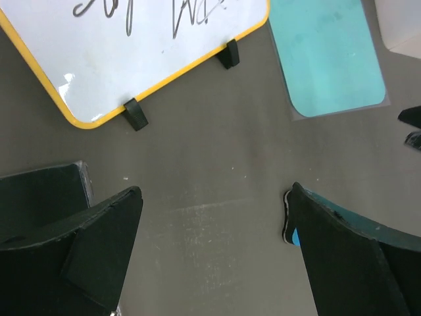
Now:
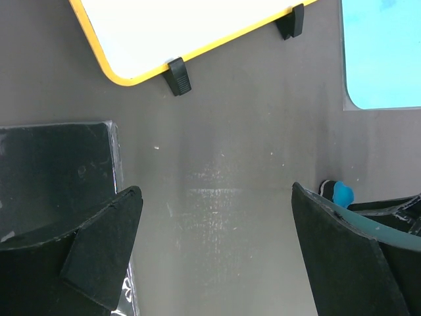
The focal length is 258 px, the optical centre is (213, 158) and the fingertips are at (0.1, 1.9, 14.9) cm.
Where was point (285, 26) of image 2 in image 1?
[225, 58]
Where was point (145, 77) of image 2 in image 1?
[106, 119]
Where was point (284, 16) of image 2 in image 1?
[222, 51]
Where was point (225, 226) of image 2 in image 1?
[200, 240]
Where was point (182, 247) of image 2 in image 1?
[161, 266]
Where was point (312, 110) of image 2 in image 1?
[263, 125]
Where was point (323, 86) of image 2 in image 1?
[269, 103]
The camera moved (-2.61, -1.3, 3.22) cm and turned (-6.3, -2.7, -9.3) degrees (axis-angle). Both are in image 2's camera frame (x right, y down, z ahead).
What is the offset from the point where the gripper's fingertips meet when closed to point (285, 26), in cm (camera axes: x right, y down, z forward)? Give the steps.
In image 1: (225, 58)
Lens distortion: small
With the camera's turn undone = (225, 58) rotated by (6.3, 2.7, 9.3) degrees = (257, 28)
Disparity in x = 257 - 285 = -28 px
Pixels from centre = 257 - 213 = 44 px
Depth = (focal length · move right - pixels from centre · move ahead) / disparity = (258 · (-2.61) - 44 · 3.22) / (-28) = (-673.38 - 141.68) / (-28) = -815.06 / (-28) = 29.1 cm
Right of the camera = (x - centre x) · depth / focal length = (285 - 213) · 29.1 / 258 = 8.1 cm
Down from the camera = (y - centre y) · depth / focal length = (26 - 158) · 29.1 / 258 = -14.9 cm
From the fingertips = (right, down, depth) - fingertips = (8.1, -14.9, 29.1) - (0.1, 1.9, 14.9) = (8.0, -16.8, 14.2) cm
Between the fingers? no
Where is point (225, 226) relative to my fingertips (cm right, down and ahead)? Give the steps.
In image 1: (200, 240)
Lens distortion: small
With the camera's turn undone = (200, 240) rotated by (6.3, 2.7, 9.3) degrees = (202, 208)
Disparity in x = 202 - 225 = -23 px
Pixels from centre = 202 - 213 = -11 px
Depth = (focal length · move right - pixels from centre · move ahead) / disparity = (258 · (-2.61) - (-11) · 3.22) / (-23) = (-673.38 - (-35.42)) / (-23) = -637.96 / (-23) = 27.7 cm
Right of the camera = (x - centre x) · depth / focal length = (225 - 213) · 27.7 / 258 = 1.3 cm
Down from the camera = (y - centre y) · depth / focal length = (226 - 158) · 27.7 / 258 = 7.3 cm
From the fingertips = (right, down, depth) - fingertips = (1.3, 7.3, 27.7) - (0.1, 1.9, 14.9) = (1.2, 5.4, 12.8) cm
Between the fingers? no
